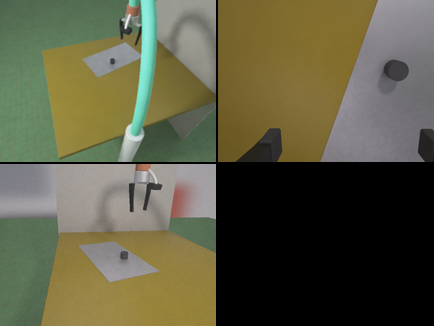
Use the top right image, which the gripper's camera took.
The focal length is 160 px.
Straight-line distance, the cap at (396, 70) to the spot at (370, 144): 172mm.
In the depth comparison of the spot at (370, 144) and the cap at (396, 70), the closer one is the cap at (396, 70).
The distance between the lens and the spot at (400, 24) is 288mm.
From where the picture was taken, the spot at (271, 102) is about 338mm away.
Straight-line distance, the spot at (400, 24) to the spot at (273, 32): 232mm.
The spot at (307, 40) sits 306mm from the camera.
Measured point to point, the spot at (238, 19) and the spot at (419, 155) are 453mm apart.
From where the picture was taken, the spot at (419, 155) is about 345mm away.
